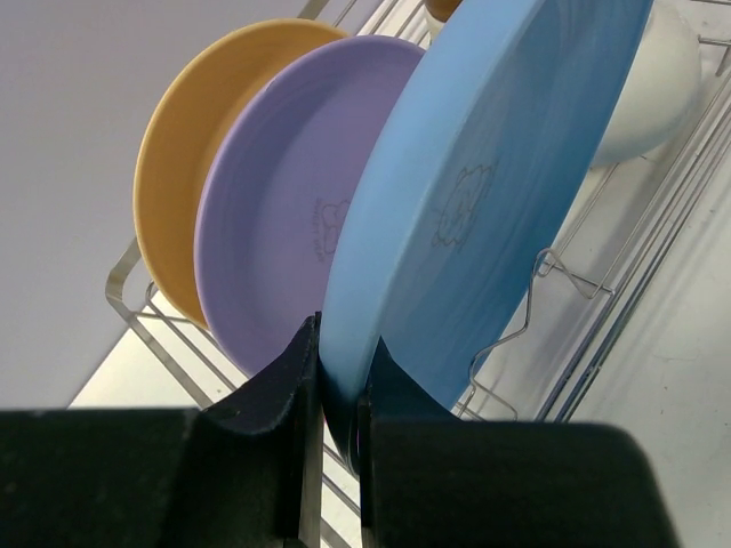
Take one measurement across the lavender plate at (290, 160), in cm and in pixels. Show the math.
Actual span ≈ 15.0 cm
Edge pixels: (221, 347), (345, 39)
Span in pixels = √((345 - 221)² + (347 - 39)²) = 332 px
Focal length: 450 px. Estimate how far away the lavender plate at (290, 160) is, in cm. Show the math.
Depth = focal length · actual span / span in pixels = 450 · 15.0 / 332 = 20.3 cm
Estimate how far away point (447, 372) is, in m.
0.212
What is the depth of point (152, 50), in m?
0.355
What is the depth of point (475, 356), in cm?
22.7
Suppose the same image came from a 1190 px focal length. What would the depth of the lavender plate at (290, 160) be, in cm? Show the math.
Depth = focal length · actual span / span in pixels = 1190 · 15.0 / 332 = 53.8 cm
